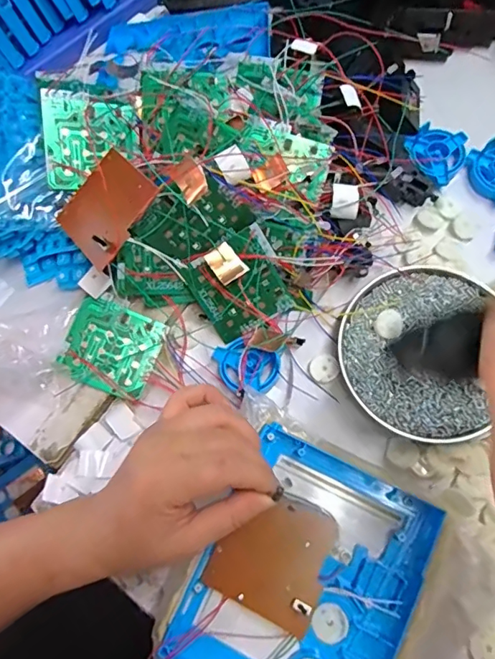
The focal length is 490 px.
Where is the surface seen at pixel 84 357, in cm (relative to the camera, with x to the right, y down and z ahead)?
(-13.0, 2.3, 39.2)

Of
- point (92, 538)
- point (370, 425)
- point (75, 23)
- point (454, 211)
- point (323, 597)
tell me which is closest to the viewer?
point (92, 538)

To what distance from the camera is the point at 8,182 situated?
1.272 feet

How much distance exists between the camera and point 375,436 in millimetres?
379

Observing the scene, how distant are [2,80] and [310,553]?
436 mm

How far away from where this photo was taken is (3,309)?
42.5 centimetres

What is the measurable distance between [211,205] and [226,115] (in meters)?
0.086

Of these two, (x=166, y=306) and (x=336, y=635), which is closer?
(x=336, y=635)

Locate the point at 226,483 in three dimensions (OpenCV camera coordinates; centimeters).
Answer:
(-1.2, 8.7, 27.6)

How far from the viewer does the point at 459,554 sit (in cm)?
34.0

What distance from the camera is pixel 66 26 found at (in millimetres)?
484

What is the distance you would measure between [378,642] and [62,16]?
0.590m

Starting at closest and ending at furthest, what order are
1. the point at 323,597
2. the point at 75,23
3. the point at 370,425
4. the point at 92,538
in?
the point at 92,538 < the point at 323,597 < the point at 370,425 < the point at 75,23

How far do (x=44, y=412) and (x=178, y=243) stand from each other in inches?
6.74

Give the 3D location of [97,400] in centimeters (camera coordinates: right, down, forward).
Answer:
(-12.0, 5.7, 39.4)

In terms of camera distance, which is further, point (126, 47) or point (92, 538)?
point (126, 47)

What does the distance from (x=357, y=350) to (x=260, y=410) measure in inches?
3.61

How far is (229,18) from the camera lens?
0.479 meters

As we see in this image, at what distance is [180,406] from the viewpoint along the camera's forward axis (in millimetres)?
328

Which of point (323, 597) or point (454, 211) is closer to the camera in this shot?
point (323, 597)

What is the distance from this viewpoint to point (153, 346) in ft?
1.318

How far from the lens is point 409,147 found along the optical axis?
17.01 inches

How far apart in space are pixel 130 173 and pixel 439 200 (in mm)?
260
